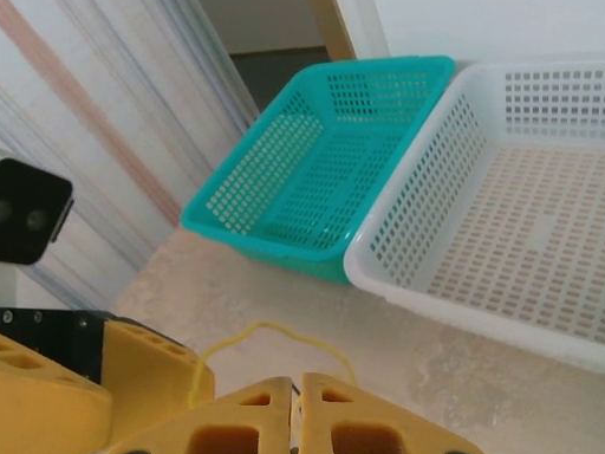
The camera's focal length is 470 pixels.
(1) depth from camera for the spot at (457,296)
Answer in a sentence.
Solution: It's about 488mm away.
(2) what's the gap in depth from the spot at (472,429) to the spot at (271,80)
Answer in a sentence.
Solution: It's 2433mm farther away.
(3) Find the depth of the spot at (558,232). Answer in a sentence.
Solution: I'd estimate 491mm.
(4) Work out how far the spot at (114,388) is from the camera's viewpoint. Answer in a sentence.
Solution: It's roughly 204mm from the lens.
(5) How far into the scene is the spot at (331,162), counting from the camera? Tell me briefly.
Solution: Maybe 730mm.
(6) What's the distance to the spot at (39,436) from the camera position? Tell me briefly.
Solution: 120mm.
